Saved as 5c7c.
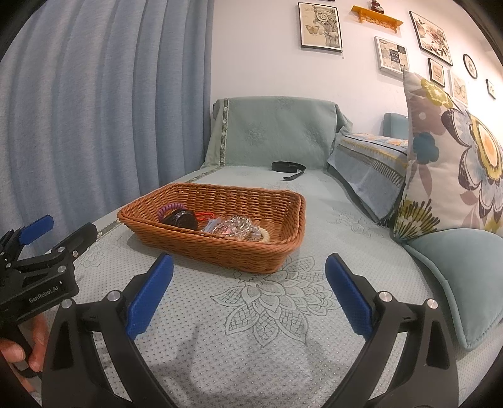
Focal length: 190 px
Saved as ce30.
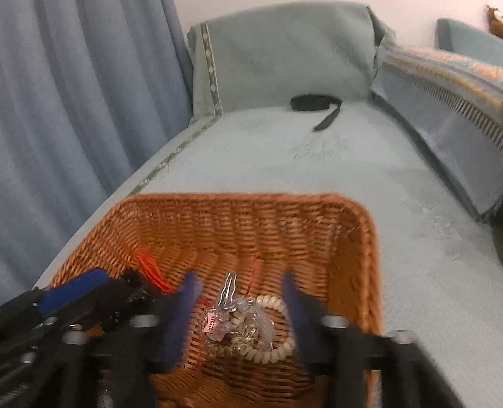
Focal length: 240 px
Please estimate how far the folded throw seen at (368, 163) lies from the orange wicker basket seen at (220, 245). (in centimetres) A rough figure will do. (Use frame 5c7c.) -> 58 cm
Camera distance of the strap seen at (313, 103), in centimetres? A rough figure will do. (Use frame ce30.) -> 74 cm
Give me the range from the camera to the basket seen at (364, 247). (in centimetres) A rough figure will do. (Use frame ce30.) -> 15 cm
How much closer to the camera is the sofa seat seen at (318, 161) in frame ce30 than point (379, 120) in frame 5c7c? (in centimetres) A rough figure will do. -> 66 cm
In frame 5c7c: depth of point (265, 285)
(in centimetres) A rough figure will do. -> 22 cm
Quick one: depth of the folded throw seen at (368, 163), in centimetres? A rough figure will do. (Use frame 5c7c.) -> 56 cm
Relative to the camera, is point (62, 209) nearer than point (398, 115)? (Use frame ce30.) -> yes
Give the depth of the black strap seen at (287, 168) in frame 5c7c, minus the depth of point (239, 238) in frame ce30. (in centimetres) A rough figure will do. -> 75 cm
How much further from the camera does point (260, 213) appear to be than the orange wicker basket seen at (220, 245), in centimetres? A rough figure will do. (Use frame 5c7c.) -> 16 cm
